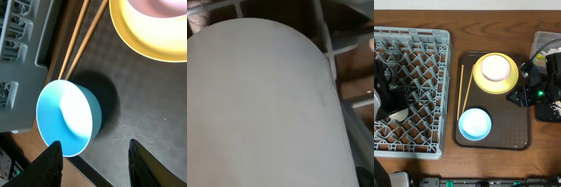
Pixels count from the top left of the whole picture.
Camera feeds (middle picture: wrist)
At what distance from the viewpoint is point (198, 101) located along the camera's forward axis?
7.8 cm

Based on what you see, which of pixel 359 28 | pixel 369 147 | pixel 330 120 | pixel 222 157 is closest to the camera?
pixel 222 157

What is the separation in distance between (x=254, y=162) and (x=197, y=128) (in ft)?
0.055

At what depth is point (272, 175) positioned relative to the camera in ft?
0.219

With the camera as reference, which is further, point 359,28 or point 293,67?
point 359,28

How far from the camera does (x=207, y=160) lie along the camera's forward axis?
0.067 meters

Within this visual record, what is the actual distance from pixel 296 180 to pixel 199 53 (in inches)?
1.92

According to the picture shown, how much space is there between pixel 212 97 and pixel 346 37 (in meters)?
0.103

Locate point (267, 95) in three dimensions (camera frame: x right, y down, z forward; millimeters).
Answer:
(-4, 0, 80)

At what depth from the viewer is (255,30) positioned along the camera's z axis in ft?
0.313

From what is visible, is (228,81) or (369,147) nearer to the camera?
(228,81)

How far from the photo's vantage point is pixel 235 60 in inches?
3.40

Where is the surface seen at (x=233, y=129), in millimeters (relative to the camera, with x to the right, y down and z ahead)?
(-11, 9, 72)

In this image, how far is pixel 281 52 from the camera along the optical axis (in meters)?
0.092

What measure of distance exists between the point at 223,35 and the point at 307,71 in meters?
0.029

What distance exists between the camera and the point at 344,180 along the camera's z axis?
0.078 m

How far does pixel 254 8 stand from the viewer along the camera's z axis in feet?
0.510

